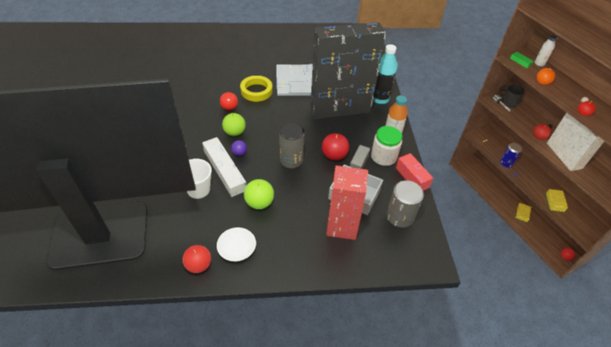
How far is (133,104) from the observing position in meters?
0.808

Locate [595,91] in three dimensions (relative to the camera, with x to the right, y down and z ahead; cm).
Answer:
(123.2, -34.6, 183.2)

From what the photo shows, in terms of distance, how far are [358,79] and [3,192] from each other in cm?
93.1

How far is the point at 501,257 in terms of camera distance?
215.6 cm

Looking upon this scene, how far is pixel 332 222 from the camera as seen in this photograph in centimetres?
106.1

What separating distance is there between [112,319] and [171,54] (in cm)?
115.4

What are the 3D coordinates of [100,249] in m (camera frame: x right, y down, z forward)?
(-0.490, 0.180, 1.053)

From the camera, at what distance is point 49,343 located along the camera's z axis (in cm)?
182.1

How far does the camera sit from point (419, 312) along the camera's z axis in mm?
1958

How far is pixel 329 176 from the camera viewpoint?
1.239 m

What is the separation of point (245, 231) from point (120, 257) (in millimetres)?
297

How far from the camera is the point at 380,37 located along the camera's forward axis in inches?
47.62

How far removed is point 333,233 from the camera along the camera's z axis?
3.598 ft

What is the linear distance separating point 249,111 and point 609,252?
6.560 ft

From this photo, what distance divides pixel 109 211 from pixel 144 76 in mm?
569

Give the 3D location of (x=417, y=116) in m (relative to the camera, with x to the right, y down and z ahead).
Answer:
(0.727, -0.372, 2.821)

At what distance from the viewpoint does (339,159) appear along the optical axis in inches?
49.58
